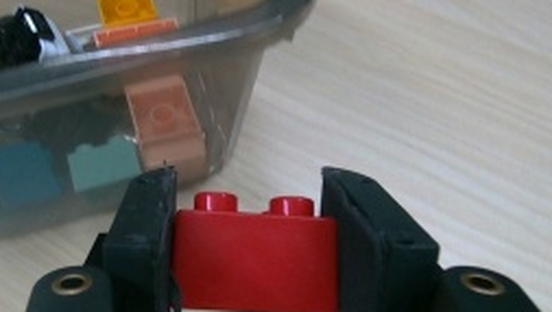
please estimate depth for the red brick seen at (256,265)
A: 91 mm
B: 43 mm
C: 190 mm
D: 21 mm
A

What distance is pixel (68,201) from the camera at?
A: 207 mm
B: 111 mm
A

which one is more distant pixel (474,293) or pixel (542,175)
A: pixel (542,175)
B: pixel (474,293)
A

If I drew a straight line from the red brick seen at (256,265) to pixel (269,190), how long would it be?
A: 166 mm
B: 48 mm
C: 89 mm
A

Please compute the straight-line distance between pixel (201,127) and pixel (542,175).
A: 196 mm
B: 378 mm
A

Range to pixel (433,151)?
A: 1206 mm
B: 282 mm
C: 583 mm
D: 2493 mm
B

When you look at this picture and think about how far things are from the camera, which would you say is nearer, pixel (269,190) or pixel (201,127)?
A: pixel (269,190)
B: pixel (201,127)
B

